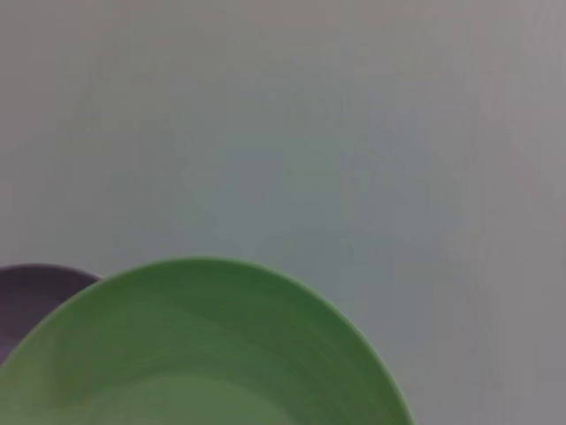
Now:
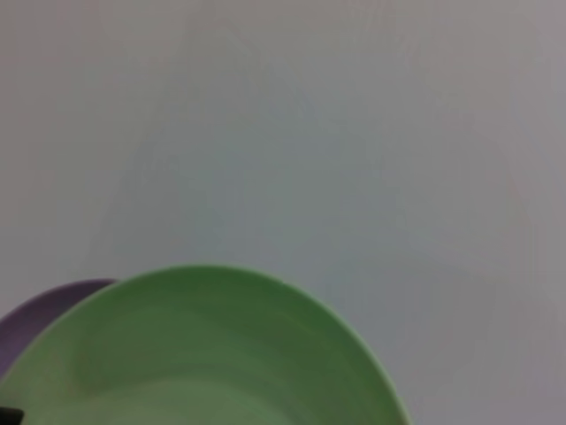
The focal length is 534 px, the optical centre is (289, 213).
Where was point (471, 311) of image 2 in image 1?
[406, 279]
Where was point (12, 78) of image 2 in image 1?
out of view
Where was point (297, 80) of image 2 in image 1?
[231, 58]
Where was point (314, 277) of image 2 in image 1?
[255, 255]
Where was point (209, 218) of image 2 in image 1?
[146, 200]
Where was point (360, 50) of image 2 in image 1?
[293, 27]
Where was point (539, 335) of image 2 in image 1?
[469, 299]
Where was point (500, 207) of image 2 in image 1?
[431, 179]
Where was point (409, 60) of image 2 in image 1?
[341, 37]
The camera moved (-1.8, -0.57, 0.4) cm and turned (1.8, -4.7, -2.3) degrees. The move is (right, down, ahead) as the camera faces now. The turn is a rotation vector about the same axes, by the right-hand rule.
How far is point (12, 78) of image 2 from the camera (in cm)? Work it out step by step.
In image 1: out of view, so can't triangulate
Estimated depth ~ 67.6 cm
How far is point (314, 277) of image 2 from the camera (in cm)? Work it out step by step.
In image 1: (255, 255)
Lens distortion: small
Without the rotation = (255, 255) rotated by (-1.8, 4.7, 2.3) degrees = (297, 271)
Shift in x = 297 - 314 = -17 px
Pixels from centre = 297 - 289 = 8 px
Depth = (focal length * move right - pixels from centre * move ahead) / shift = (534 * (-1.8) - 8 * 0.4) / (-17) = (-961.2 - 3.2) / (-17) = -964.4 / (-17) = 56.7 cm
